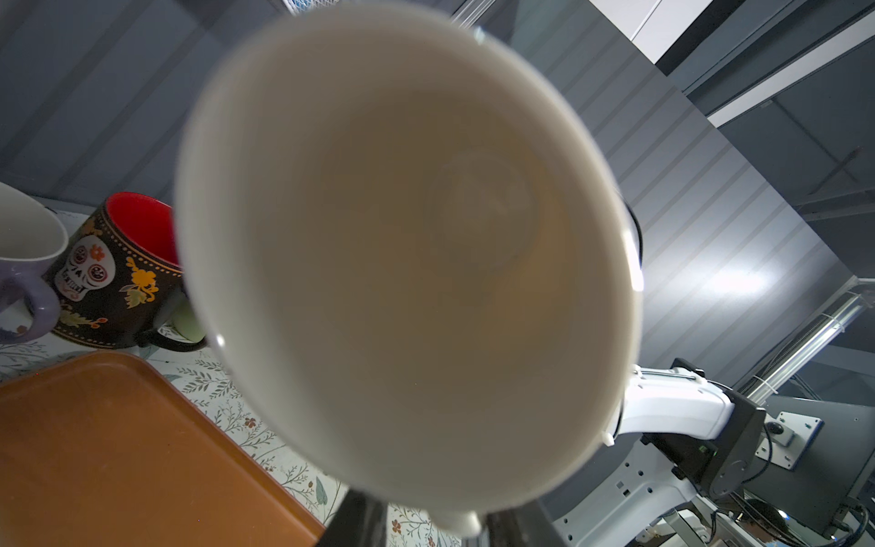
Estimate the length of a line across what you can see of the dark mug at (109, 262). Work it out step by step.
Physical size ≈ 12.9 cm
Endpoints: (96, 209), (132, 346)
Size in the image = √((132 − 96)² + (346 − 209)²) = 142 px
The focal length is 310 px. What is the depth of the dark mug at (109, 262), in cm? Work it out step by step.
Distance from the camera = focal length × physical size ÷ size in the image = 310 × 12.9 ÷ 142 = 28.2 cm
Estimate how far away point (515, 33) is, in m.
0.703
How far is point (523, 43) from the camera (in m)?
0.703
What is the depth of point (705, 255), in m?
0.688
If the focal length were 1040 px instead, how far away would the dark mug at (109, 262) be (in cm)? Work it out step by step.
Distance from the camera = focal length × physical size ÷ size in the image = 1040 × 12.9 ÷ 142 = 94.5 cm
